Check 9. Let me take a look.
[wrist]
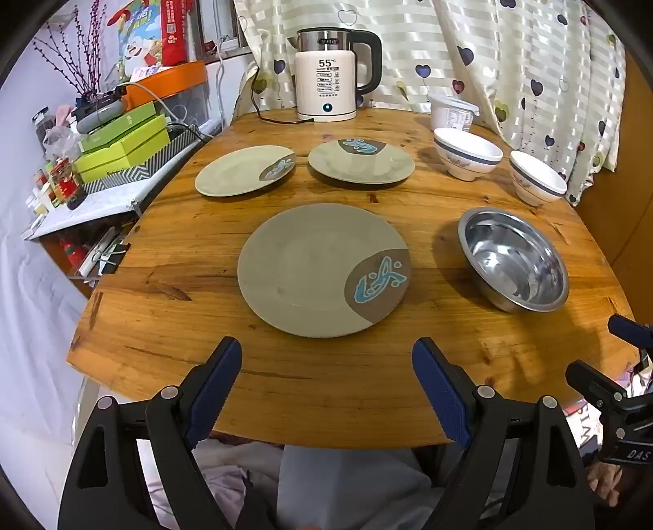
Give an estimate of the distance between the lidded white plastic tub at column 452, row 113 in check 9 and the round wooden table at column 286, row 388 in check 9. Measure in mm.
561 millimetres.
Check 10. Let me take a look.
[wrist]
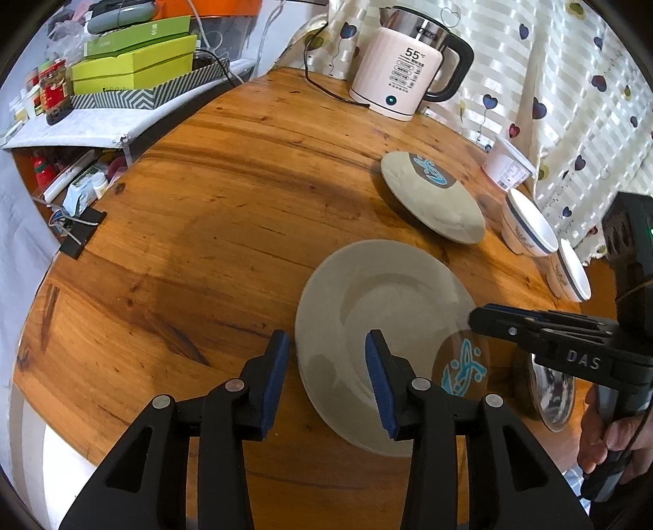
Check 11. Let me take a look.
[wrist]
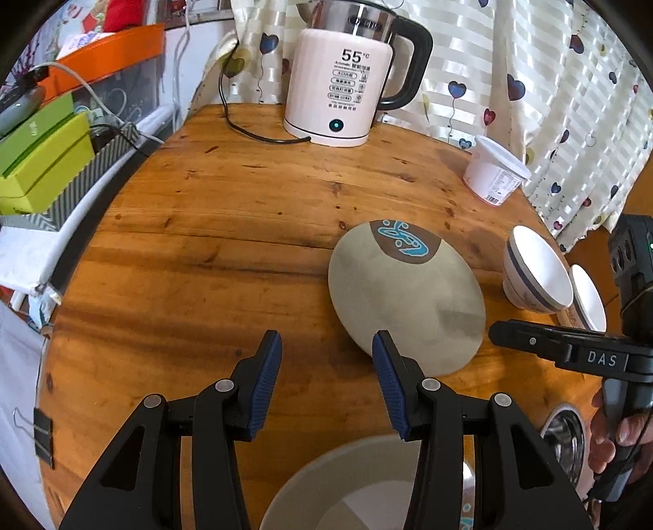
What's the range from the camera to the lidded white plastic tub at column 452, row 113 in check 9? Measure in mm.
395 millimetres.
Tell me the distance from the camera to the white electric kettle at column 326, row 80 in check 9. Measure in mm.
424 millimetres.
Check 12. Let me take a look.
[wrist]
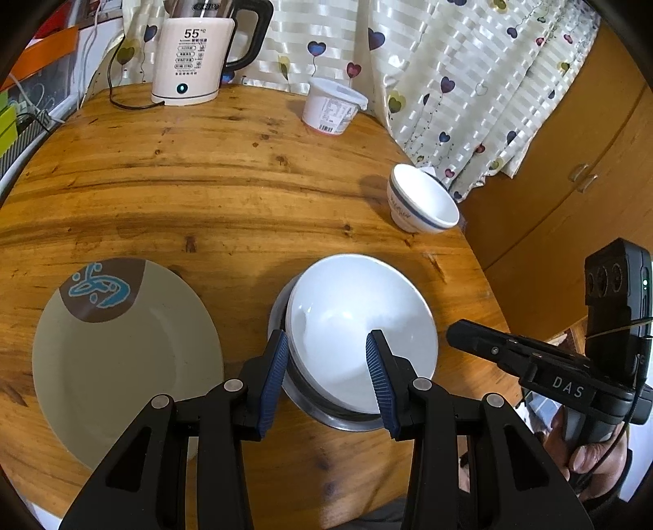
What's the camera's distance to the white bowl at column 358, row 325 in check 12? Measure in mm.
169 millimetres.
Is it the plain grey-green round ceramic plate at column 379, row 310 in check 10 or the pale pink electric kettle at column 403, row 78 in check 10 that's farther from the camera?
The pale pink electric kettle.
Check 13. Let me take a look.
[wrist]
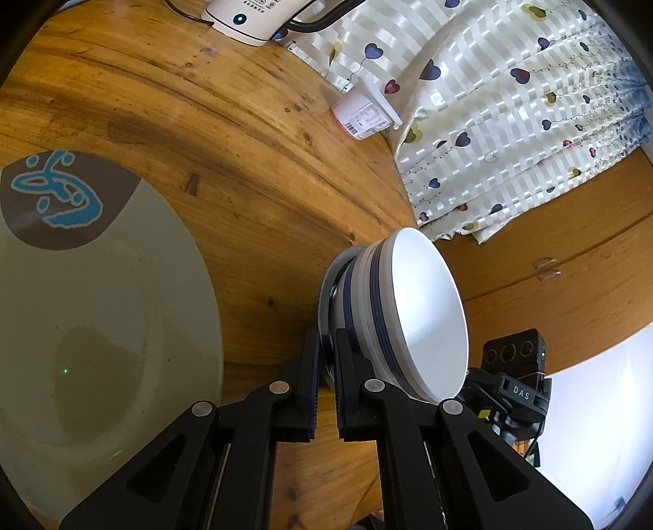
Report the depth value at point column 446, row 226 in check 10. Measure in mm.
246 millimetres.
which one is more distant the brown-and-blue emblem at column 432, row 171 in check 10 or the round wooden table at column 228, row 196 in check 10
The brown-and-blue emblem.
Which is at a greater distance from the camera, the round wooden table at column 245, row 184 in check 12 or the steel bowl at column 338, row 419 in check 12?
The round wooden table.
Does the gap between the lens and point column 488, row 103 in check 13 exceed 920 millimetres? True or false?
False.
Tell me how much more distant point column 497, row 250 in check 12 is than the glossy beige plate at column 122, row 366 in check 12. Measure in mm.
759 millimetres.
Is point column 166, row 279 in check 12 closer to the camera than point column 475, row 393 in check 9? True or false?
False.
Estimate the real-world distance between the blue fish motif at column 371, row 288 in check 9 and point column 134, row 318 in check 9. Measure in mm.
229 millimetres.
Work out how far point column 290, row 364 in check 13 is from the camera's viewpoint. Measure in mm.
91 millimetres.
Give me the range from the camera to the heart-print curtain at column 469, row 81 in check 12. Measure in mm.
562 millimetres.
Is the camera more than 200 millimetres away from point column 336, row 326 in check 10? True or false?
False.
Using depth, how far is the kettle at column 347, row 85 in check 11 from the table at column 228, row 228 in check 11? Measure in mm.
245 millimetres.
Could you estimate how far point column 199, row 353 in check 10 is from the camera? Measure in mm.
132 millimetres.
